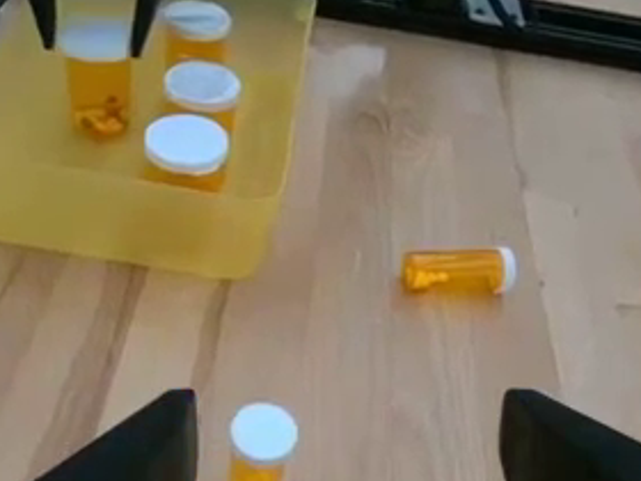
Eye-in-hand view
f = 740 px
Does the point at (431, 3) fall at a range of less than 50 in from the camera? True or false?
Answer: True.
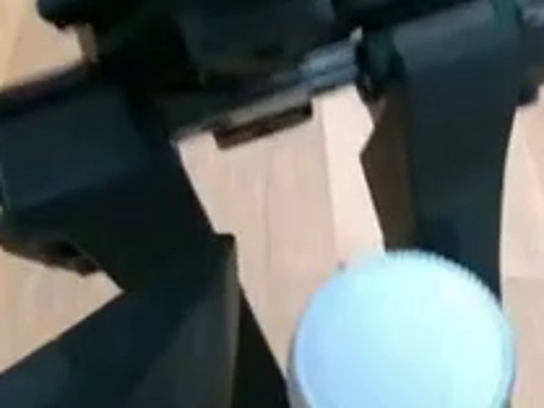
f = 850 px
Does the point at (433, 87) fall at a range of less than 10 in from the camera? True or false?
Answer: True.
